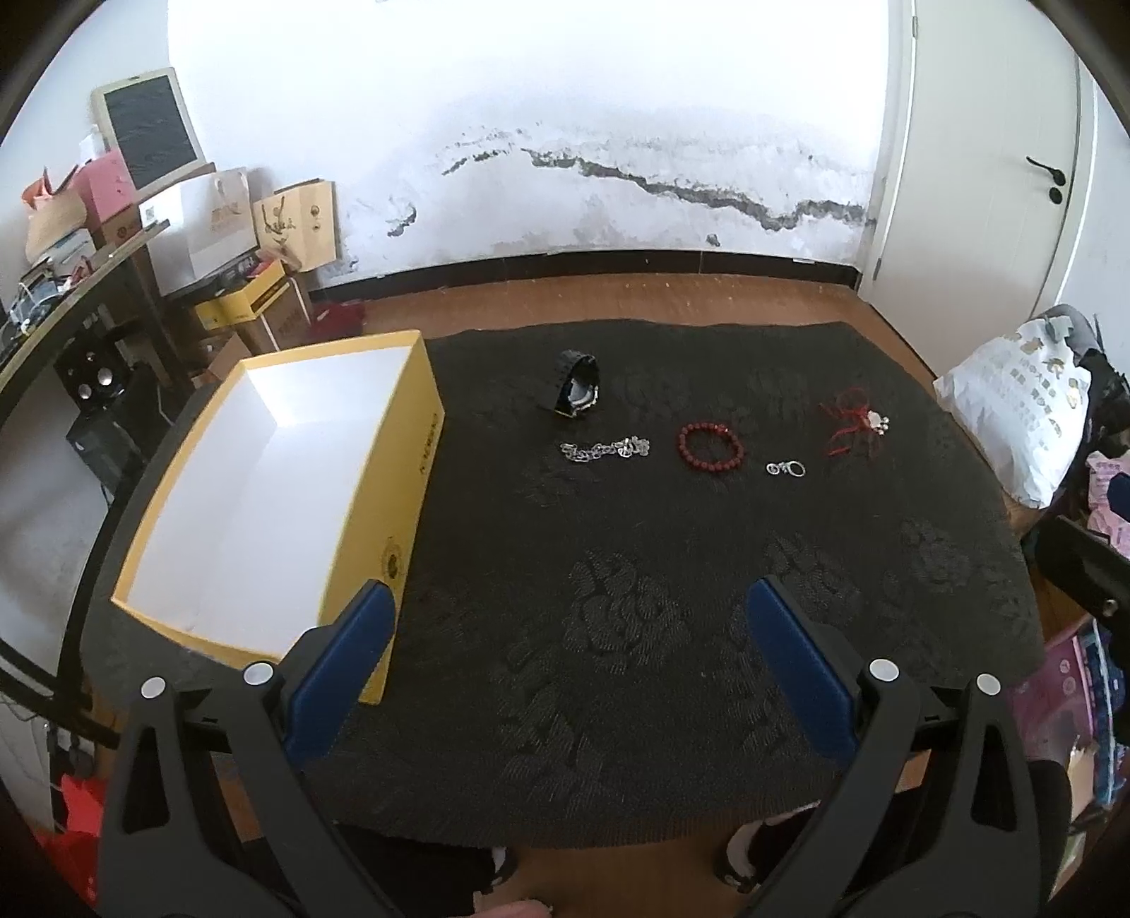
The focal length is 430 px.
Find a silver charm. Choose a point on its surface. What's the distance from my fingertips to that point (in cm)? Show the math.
Where the fingertips would meet: pixel (565, 570), depth ≈ 13.1 cm
Silver charm: pixel (626, 448), depth ≈ 41.4 cm
Ahead = object depth - fingertip depth = 41.4 - 13.1 = 28.3 cm
Right of the fingertips ≈ 5.7 cm
Down from the fingertips ≈ -4.4 cm
Distance = √(ahead² + right² + down²) = √(28.3² + 5.7² + (-4.4)²) = 29.2 cm
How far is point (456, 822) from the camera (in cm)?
20.2
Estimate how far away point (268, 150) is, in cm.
103.0
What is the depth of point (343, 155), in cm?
114.2
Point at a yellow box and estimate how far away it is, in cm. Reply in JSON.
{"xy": [288, 498], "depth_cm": 38.3}
